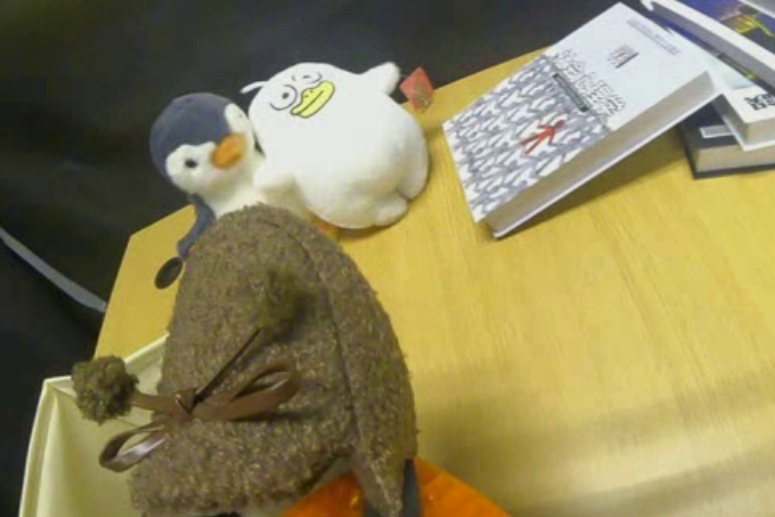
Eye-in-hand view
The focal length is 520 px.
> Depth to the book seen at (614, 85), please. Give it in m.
It's roughly 0.393m from the lens.
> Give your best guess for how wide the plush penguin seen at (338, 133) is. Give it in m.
My estimate is 0.155m.
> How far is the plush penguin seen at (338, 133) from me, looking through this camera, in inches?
It's about 18.2in away.
